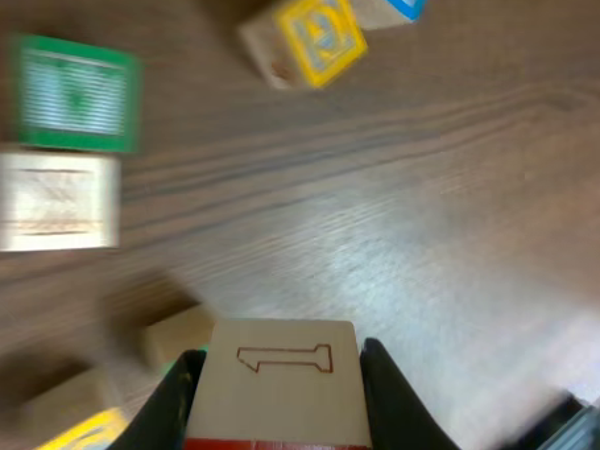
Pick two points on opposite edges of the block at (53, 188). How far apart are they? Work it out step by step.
Physical size ≈ 3.0 cm
Endpoints: (53, 153), (53, 248)
Apparent size = 248 - 153 = 95 px
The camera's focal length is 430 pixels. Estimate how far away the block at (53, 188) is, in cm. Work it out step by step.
Depth = focal length * physical size / apparent size = 430 * 3.0 / 95 = 13.6 cm
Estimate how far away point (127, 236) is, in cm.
17.6
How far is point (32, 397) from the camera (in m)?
0.172
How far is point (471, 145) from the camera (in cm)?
27.0
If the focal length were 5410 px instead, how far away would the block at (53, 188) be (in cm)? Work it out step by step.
Depth = focal length * physical size / apparent size = 5410 * 3.0 / 95 = 170.8 cm
